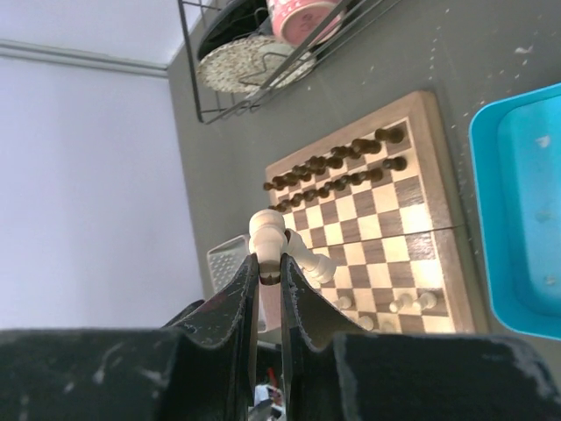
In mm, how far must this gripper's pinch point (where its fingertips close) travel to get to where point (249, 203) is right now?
524

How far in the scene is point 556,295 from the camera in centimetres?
29.0

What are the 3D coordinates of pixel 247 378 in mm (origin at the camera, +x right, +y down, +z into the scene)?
(-9, 43, 89)

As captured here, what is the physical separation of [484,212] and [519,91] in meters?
0.12

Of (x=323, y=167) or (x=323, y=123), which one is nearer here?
(x=323, y=167)

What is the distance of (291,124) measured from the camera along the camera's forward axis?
0.55m

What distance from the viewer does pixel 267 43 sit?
17.42 inches

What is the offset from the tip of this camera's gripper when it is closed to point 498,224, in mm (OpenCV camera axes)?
(197, -10, 152)

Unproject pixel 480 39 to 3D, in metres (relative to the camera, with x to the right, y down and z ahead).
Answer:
(0.187, -0.163, 0.317)

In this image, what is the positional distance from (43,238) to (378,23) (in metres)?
0.78

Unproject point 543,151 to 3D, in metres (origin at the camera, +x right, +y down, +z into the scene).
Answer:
(0.222, -0.052, 0.286)

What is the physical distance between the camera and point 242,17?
1.446 ft

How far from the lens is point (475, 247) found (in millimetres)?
340

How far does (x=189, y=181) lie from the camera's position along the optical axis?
889mm

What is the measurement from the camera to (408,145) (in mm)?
361

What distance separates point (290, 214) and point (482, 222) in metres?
0.29

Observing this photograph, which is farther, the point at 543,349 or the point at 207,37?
the point at 207,37

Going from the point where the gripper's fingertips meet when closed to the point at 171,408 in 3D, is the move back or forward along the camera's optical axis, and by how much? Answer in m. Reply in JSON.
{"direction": "back", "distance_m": 0.113}

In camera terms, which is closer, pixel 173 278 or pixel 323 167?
pixel 323 167

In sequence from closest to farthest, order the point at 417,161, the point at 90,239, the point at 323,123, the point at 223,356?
the point at 223,356
the point at 417,161
the point at 323,123
the point at 90,239

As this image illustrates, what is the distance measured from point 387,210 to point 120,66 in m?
0.84

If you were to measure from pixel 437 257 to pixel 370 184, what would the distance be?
0.366 feet

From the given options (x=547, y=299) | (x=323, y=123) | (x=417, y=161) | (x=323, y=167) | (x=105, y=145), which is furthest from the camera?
(x=105, y=145)

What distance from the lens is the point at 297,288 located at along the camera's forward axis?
0.10 meters

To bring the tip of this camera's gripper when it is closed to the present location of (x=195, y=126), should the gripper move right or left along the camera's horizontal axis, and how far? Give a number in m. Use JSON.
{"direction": "left", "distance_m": 0.200}

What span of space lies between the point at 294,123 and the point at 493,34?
0.29m

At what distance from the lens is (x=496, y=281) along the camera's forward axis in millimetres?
288
